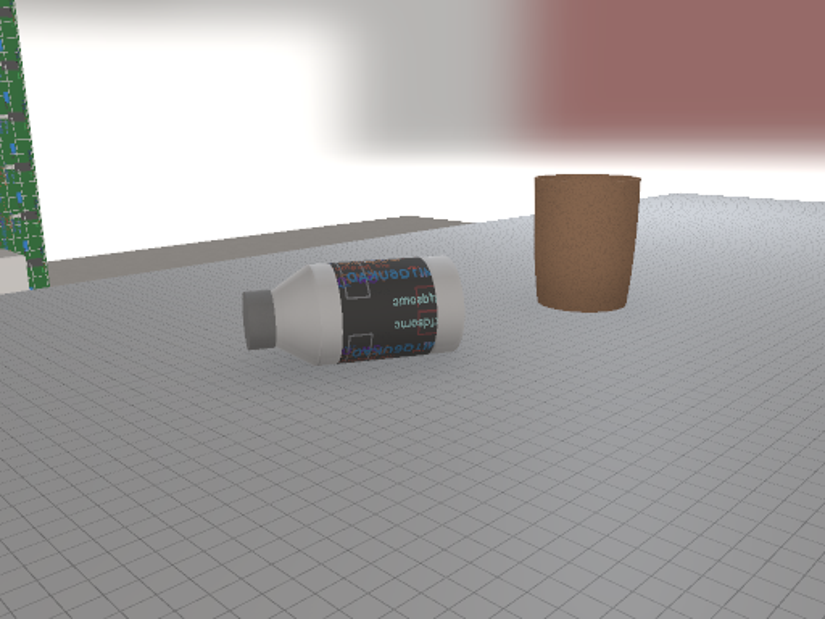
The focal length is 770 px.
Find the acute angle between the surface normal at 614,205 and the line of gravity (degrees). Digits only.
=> 89
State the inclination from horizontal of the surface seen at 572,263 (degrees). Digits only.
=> 86
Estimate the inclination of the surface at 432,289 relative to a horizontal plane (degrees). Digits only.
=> 58
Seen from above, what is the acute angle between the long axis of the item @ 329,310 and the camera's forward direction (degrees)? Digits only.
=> 72
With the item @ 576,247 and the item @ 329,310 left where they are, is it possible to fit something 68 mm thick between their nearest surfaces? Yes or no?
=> yes
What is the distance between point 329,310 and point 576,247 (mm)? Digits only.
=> 195
